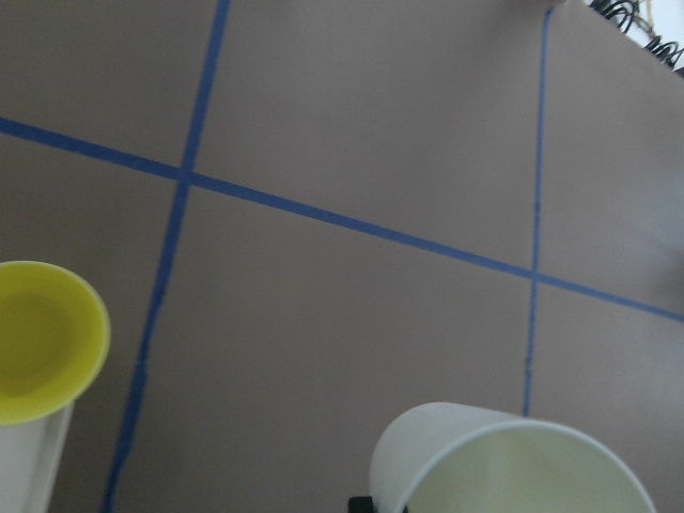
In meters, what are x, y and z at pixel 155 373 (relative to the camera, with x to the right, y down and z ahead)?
(-0.129, 0.079, 0.344)

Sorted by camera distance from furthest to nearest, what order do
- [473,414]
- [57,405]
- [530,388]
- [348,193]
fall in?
1. [530,388]
2. [348,193]
3. [57,405]
4. [473,414]

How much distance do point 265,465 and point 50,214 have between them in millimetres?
234

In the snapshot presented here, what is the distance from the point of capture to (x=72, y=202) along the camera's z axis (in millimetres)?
329

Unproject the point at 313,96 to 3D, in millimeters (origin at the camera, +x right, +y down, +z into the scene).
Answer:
(-25, -144, 439)

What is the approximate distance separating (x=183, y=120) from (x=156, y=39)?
63 millimetres

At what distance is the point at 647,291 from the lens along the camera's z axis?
693 millimetres

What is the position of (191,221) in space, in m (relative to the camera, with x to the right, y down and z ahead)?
(-0.112, -0.028, 0.369)

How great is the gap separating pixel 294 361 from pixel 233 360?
0.051 m

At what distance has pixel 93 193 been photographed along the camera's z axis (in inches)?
13.25

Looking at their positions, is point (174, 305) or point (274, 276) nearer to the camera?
point (174, 305)

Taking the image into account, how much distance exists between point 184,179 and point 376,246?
7.02 inches

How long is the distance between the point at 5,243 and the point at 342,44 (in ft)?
1.056

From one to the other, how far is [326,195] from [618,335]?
45.3 cm

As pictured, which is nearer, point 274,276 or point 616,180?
point 274,276

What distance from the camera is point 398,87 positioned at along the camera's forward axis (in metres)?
0.492

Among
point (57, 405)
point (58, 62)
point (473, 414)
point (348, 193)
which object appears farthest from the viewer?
point (348, 193)

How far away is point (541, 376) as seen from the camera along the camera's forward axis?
55.2 centimetres

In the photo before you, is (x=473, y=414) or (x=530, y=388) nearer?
(x=473, y=414)

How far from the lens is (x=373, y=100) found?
474 millimetres

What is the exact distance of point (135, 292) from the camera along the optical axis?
34.3 cm

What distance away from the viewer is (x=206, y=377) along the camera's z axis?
14.25 inches

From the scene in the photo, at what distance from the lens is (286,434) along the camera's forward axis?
38.9 cm
